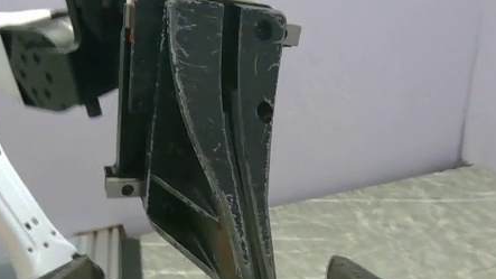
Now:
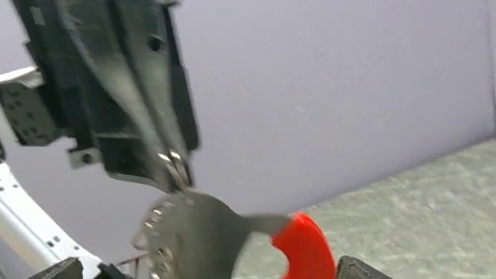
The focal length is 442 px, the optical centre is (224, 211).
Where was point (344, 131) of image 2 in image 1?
[322, 138]
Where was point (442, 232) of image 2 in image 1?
[400, 258]
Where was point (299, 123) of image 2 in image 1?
[281, 124]
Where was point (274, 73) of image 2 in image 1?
hidden
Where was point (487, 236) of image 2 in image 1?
[439, 270]
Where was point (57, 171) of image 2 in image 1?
[24, 132]
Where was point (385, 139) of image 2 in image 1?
[358, 152]
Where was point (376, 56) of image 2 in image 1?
[367, 71]
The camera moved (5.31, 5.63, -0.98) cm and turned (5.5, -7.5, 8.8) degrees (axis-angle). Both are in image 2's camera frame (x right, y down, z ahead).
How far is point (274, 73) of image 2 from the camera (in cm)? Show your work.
Match in image 1: hidden, so can't triangulate
Estimated depth ≈ 77.6 cm
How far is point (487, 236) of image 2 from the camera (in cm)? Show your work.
Match in image 1: (439, 270)
Lens distortion: small
Without the rotation = (439, 270) rotated by (-5.5, 7.5, -8.8) degrees = (530, 278)
Disparity in x = 530 - 487 = 43 px
Pixels from centre = 530 - 224 = 306 px
Depth = (focal length × move right - pixels from centre × move ahead) / disparity = (442 × 5.31 - 306 × (-0.98)) / 43 = (2347.02 - (-299.88)) / 43 = 2646.9 / 43 = 61.6 cm
